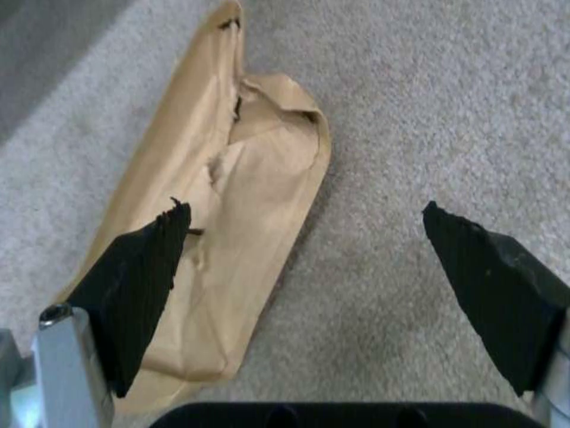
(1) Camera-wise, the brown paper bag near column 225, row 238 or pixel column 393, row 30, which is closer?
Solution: the brown paper bag near column 225, row 238
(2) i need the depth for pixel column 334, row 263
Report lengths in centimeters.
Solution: roughly 17.2cm
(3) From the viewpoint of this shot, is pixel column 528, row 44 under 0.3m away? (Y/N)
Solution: Y
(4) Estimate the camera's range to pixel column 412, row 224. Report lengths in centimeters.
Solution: roughly 16.5cm
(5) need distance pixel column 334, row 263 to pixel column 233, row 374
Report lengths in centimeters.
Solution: roughly 7.7cm
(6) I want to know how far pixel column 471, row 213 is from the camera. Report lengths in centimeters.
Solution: roughly 15.8cm
